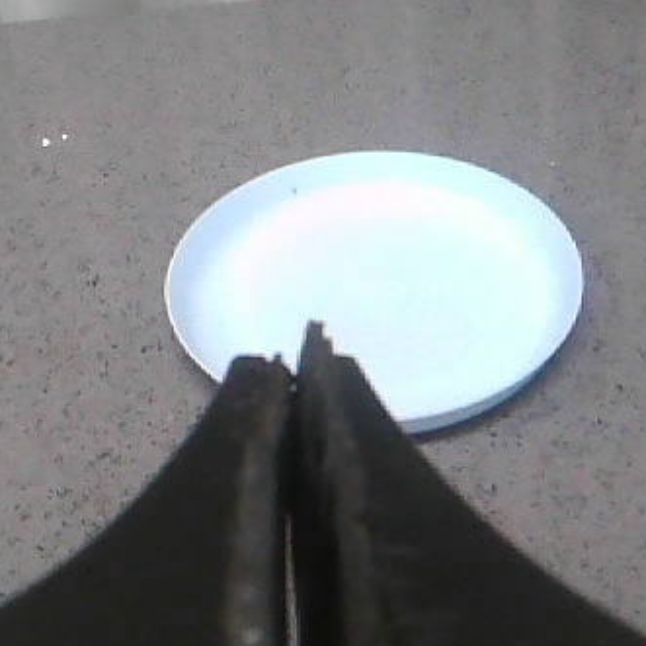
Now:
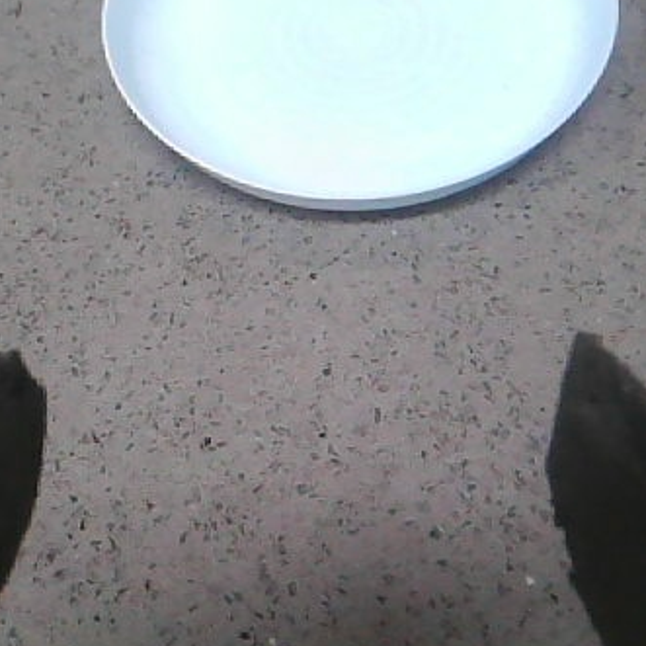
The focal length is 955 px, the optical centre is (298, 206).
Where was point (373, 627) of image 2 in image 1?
out of view
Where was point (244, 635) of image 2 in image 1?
out of view
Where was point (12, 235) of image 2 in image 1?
[81, 458]
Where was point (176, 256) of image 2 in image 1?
hidden
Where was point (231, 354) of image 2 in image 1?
hidden
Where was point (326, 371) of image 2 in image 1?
hidden
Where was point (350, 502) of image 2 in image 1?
out of view
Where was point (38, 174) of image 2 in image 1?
[105, 409]
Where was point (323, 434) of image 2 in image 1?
hidden
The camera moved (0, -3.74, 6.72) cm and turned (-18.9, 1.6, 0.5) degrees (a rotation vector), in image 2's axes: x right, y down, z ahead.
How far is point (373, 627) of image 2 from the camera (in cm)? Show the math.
Match in image 1: out of view, so can't triangulate
Depth by eye ~ 24.5 cm
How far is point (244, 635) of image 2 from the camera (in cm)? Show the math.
Match in image 1: out of view, so can't triangulate
Depth by eye ~ 24.6 cm
